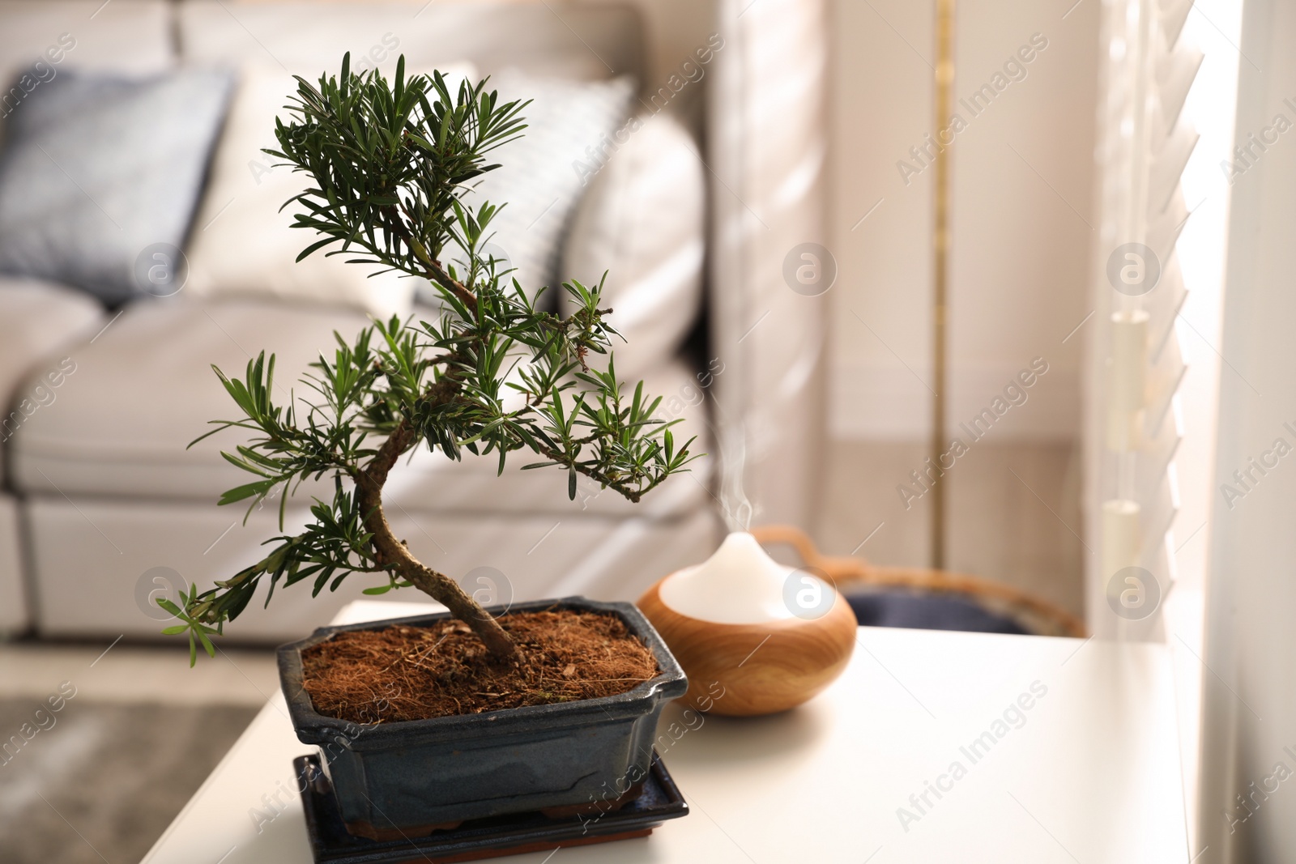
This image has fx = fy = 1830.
the white throw pillow at pixel (258, 219) how wide
Roughly is fine.
Just about 0.4 m.

So how far away from us is the sofa cushion at pixel (183, 397) in this picture? Roughly is fine.
Around 1.9 m.

Would a 0.32 m slot accommodate the wooden oil diffuser at pixel (751, 630) widthwise?
Yes

Of the wicker basket at pixel (926, 582) and the dark blue ceramic pot at pixel (485, 745), which sits deeper in the scene?
The wicker basket, by depth.

